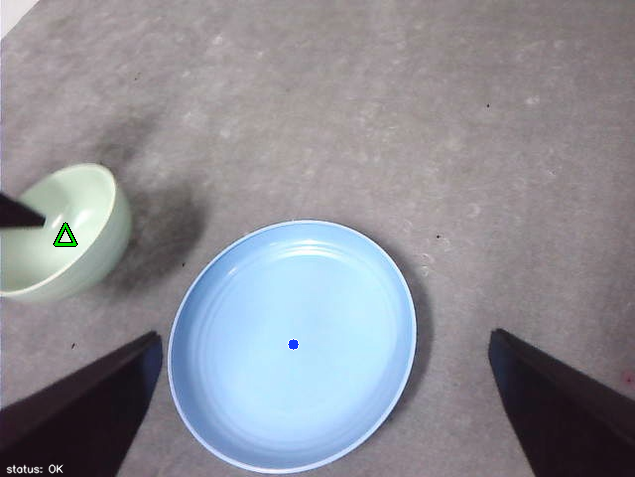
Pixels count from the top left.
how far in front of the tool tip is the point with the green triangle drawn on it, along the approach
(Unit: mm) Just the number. 299
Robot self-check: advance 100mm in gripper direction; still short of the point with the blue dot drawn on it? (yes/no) yes
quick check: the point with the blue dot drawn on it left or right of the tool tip left
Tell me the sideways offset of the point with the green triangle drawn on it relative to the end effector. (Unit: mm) left by 248
